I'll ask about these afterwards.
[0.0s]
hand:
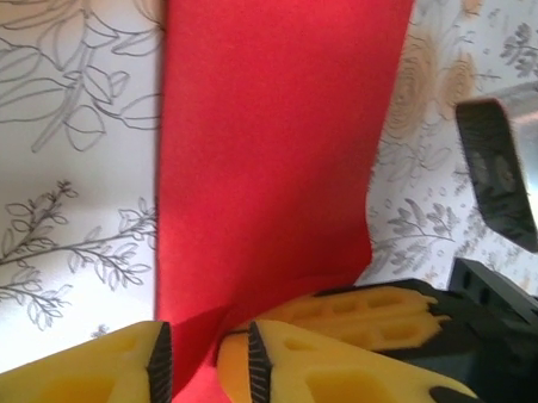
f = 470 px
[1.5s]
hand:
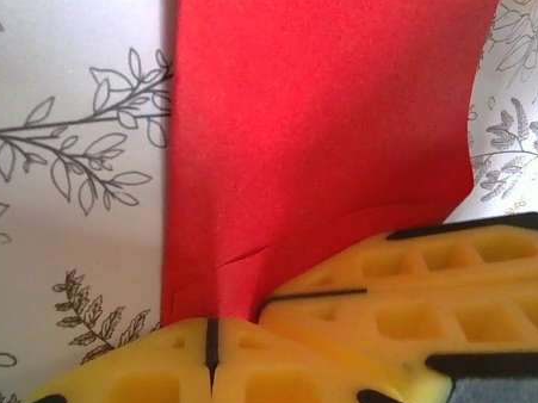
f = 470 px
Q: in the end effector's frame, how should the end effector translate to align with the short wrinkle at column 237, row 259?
right 0.2 inches and up 0.7 inches
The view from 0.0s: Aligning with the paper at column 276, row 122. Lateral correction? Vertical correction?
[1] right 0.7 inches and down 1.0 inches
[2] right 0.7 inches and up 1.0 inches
2
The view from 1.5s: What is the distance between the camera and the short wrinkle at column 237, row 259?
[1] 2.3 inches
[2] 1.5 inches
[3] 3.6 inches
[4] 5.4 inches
3
